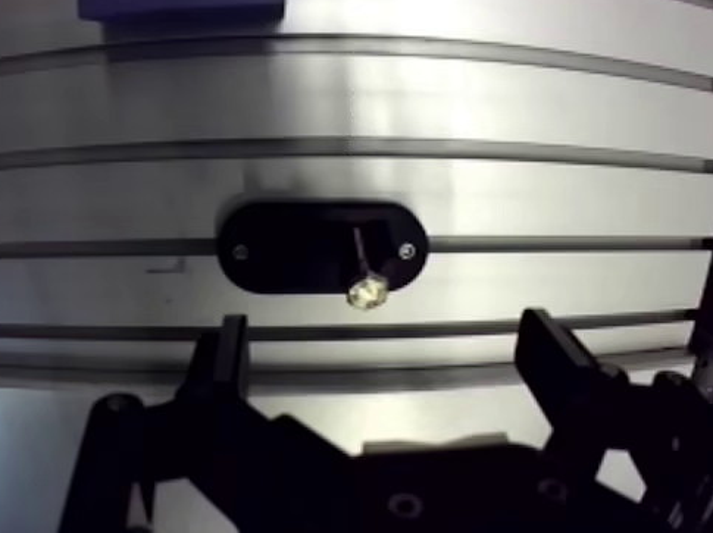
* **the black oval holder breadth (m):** 0.044
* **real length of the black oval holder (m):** 0.104
